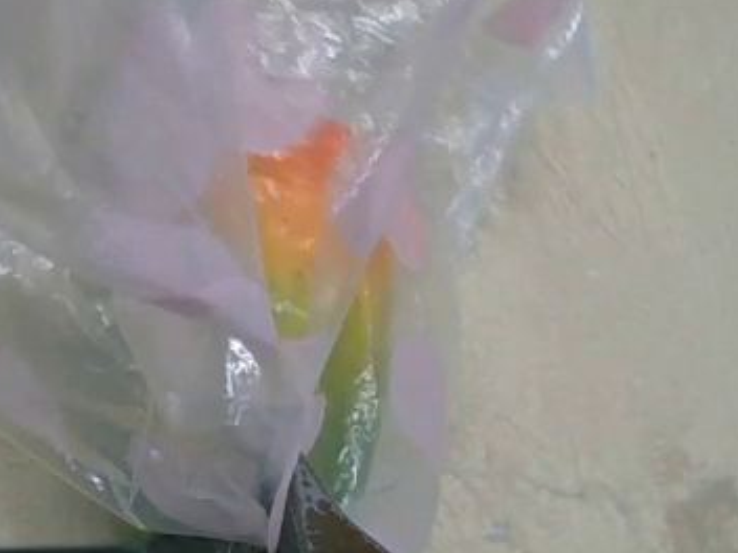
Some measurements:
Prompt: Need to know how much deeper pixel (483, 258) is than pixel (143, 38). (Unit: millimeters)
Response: Approximately 75 millimeters.

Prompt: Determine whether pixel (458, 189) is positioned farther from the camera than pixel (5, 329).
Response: Yes.

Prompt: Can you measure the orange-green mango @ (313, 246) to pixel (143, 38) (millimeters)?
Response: Approximately 71 millimeters.

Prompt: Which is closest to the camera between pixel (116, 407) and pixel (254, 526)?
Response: Pixel (254, 526).

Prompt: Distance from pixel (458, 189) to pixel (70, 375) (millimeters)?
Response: Approximately 130 millimeters.

